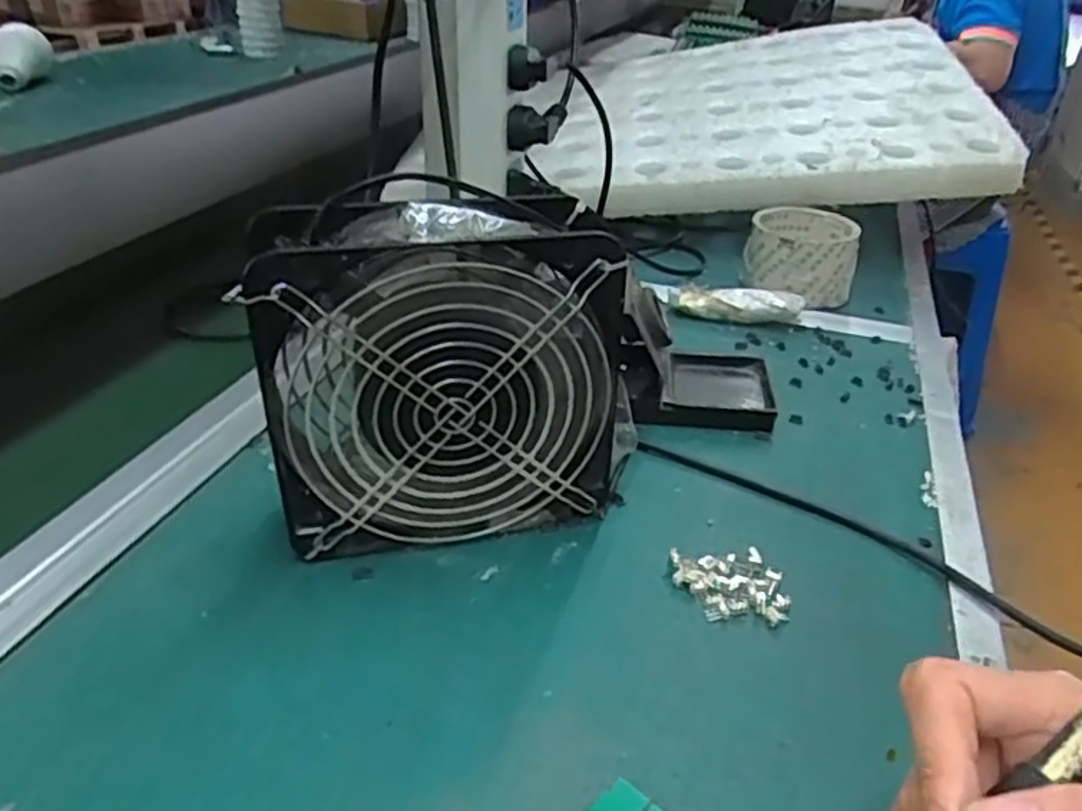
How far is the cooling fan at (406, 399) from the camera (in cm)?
36.7
